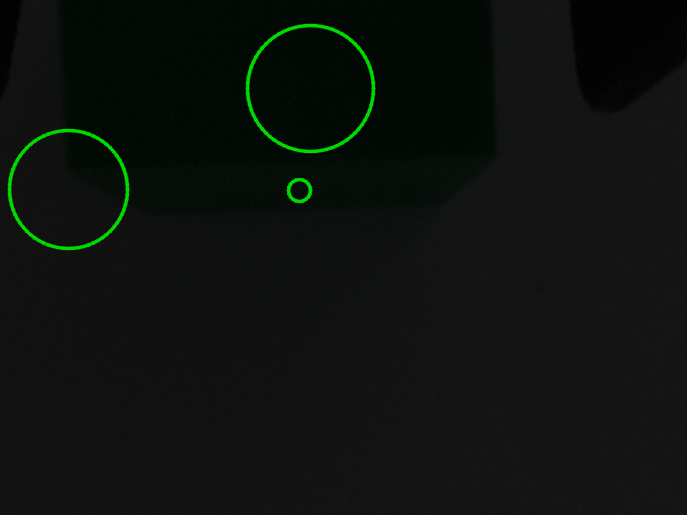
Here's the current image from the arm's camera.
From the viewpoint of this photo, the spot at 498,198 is 154mm away.
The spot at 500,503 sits 153mm from the camera.
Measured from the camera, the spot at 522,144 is 154mm away.
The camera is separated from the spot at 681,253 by 153mm.
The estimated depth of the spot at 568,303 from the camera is 153mm.
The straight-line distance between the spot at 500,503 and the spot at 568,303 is 36mm.
